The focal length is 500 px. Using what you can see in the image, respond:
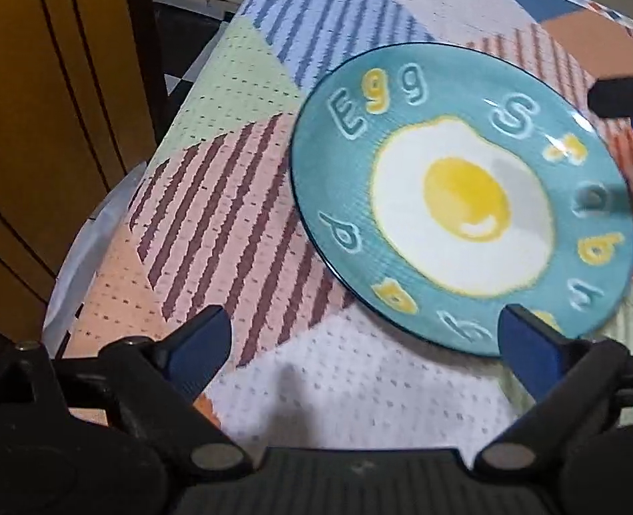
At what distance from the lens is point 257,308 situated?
233mm

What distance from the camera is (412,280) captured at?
241mm

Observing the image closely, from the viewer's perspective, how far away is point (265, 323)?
230 mm

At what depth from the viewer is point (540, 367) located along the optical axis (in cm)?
11.0

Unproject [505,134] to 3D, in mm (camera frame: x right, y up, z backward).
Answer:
(121, 77, -294)

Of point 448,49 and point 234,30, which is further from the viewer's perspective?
point 234,30

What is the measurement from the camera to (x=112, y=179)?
0.541 meters

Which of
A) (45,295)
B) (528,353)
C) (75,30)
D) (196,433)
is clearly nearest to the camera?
(196,433)

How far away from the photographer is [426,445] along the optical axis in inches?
8.38

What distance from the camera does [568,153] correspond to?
0.927 ft

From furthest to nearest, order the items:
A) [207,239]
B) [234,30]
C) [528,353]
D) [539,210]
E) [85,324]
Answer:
[234,30] > [539,210] > [207,239] > [85,324] > [528,353]

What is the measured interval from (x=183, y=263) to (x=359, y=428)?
0.113 meters

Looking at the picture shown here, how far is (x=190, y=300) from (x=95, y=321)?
0.156ft

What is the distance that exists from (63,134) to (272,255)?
314 millimetres

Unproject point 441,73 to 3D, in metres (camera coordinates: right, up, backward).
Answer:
(0.078, 0.116, -0.292)

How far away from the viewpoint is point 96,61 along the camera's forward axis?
0.424 metres

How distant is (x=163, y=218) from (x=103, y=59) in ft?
0.940

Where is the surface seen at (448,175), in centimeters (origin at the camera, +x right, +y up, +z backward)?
(7.5, 4.6, -27.3)

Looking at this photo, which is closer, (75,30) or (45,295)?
(75,30)

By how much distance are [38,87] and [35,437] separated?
15.98 inches

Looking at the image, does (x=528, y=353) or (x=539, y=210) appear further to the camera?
(x=539, y=210)

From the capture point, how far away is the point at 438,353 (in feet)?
0.769

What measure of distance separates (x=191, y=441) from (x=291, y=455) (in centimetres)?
1.7
